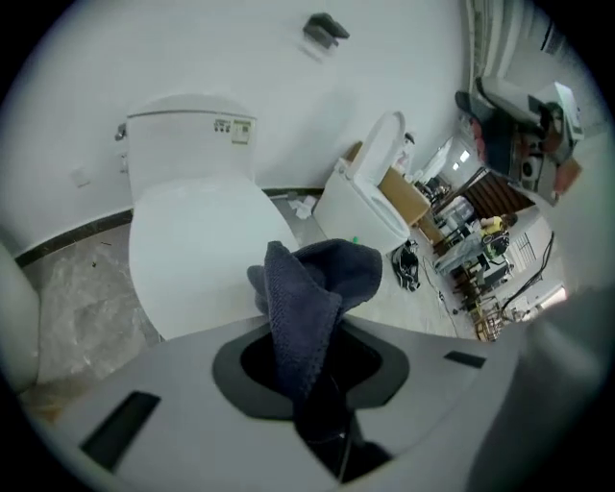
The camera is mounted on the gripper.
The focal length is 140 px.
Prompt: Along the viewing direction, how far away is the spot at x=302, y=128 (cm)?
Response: Roughly 73.7 cm.

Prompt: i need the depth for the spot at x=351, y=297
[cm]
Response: That's 9.9 cm.

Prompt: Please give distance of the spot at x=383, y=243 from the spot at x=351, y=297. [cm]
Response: Roughly 85.4 cm in a straight line.

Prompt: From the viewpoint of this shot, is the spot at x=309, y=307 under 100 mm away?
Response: Yes

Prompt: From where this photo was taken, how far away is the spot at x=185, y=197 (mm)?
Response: Around 275 mm.

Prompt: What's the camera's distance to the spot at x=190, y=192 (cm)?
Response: That's 29.0 cm.

